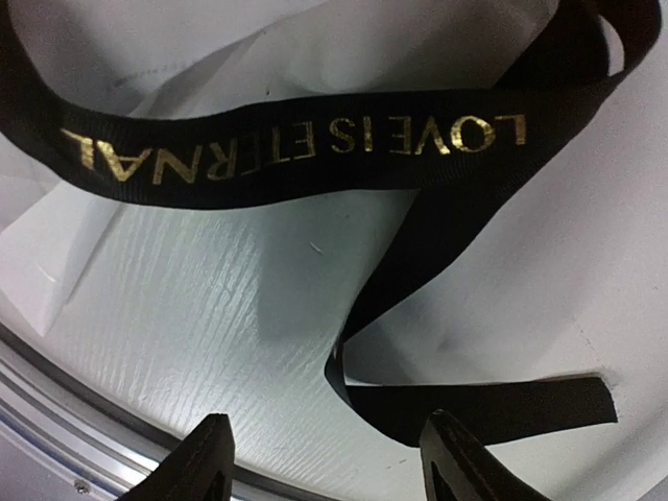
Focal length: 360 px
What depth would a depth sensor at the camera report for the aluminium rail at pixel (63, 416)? 0.129m
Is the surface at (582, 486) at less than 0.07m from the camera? no
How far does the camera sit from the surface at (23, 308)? 0.117m
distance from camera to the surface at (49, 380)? 0.127m
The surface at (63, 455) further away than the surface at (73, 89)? yes
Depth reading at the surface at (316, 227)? 0.098m
